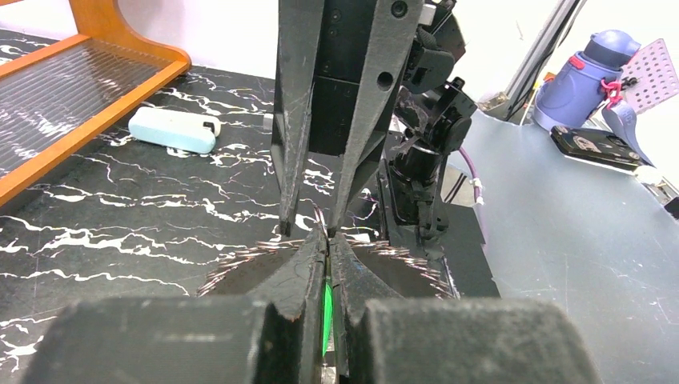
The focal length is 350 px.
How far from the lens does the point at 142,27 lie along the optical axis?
0.614 metres

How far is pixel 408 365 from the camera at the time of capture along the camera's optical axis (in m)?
0.030

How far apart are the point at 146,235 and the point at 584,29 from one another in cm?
84.9

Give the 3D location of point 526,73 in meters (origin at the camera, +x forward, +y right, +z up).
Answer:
(0.662, 0.373, 0.236)

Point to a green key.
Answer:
(327, 308)

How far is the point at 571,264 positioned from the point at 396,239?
23.4cm

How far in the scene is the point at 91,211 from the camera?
0.349 meters

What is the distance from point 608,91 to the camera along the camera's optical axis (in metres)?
0.630

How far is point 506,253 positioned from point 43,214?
51.1 cm

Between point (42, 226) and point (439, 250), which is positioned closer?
point (42, 226)

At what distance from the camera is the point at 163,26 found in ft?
2.004

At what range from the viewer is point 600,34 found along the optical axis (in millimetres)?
616

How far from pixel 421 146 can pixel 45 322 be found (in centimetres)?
40.8

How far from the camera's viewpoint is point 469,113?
40.2 centimetres

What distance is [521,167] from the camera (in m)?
0.585

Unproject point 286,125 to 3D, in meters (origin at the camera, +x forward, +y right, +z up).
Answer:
(0.163, -0.022, 0.033)

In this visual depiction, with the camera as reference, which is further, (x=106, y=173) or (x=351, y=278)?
(x=106, y=173)

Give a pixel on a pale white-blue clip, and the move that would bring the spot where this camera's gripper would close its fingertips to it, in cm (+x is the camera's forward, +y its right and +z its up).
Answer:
(172, 130), offset (28.1, -19.8, 9.9)

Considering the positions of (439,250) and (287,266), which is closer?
(287,266)
